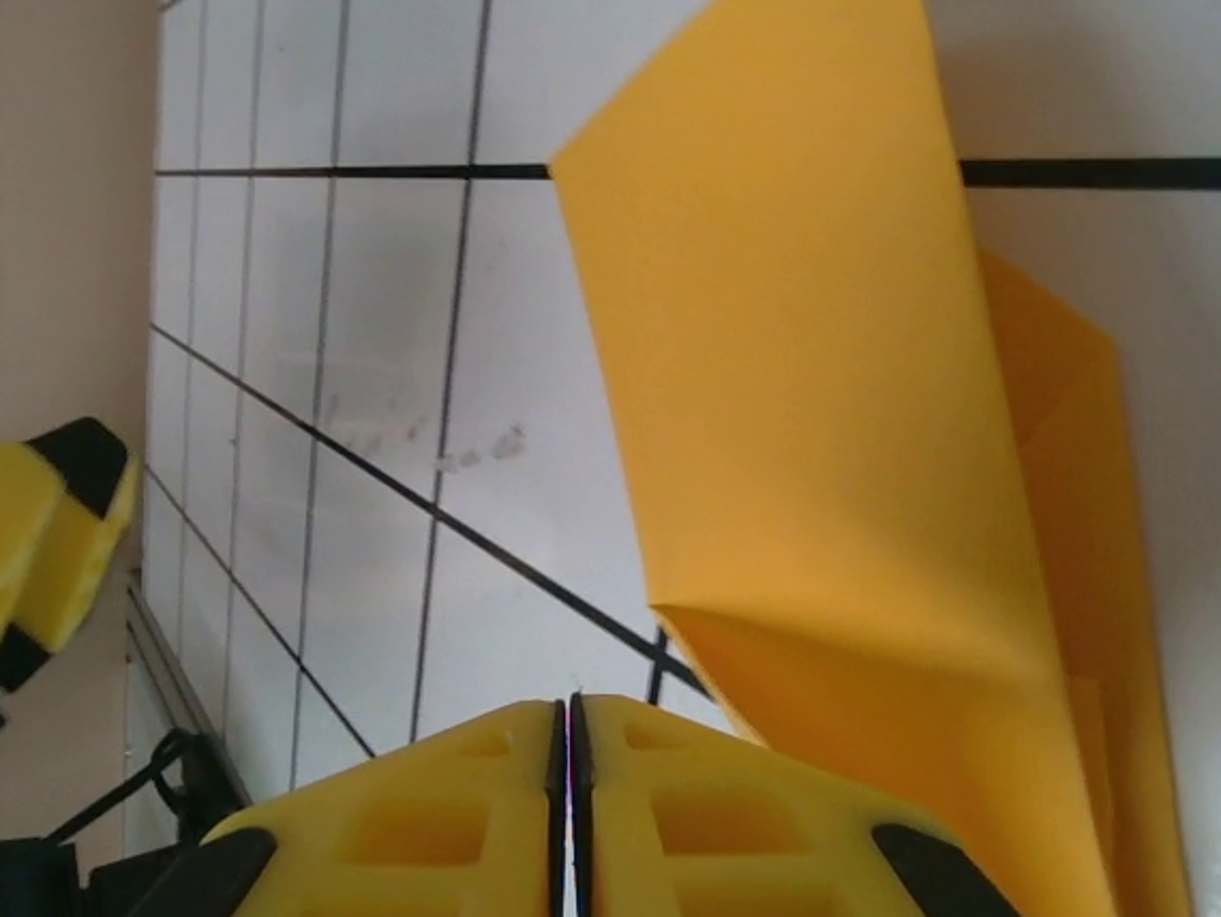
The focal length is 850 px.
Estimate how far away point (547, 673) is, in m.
0.213
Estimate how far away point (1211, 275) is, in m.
0.101
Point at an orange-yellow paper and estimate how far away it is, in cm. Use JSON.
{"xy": [763, 206], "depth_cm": 12.7}
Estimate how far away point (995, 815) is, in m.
0.114
